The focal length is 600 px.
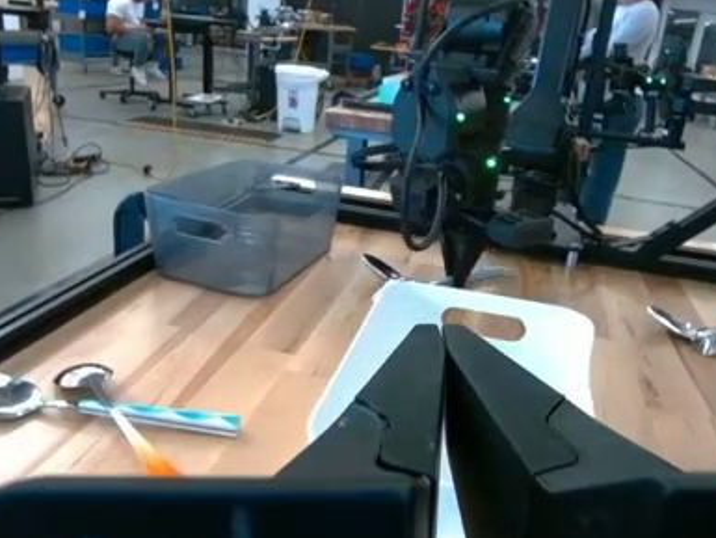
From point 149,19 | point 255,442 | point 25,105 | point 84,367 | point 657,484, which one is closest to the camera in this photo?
point 657,484

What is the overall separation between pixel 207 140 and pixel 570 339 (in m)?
4.91

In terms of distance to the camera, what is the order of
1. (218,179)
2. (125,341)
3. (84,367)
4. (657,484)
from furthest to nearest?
(218,179) > (125,341) > (84,367) > (657,484)

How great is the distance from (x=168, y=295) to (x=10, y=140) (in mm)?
3276

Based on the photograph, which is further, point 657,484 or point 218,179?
point 218,179

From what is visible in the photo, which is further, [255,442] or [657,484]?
[255,442]

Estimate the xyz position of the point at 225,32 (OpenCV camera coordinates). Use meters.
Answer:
(-1.054, -1.894, 4.814)

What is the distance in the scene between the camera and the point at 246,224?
537mm

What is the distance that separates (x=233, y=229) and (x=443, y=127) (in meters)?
0.20

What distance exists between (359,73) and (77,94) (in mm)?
2519

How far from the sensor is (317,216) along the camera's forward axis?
0.64 meters

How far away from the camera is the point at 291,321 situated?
1.734ft

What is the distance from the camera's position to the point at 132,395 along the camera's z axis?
0.41m

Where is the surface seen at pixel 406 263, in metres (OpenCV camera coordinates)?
(0.055, -0.007, 0.676)

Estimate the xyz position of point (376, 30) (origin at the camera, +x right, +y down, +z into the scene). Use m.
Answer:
(0.142, -1.792, 4.471)

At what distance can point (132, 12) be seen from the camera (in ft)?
15.41

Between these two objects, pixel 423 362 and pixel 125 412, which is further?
pixel 125 412

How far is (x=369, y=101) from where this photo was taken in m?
1.95

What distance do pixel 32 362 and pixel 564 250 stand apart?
56.2 centimetres

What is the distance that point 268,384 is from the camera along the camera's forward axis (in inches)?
17.27

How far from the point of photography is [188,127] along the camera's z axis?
513.3 cm

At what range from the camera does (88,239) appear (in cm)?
297.7

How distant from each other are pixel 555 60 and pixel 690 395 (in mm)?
393
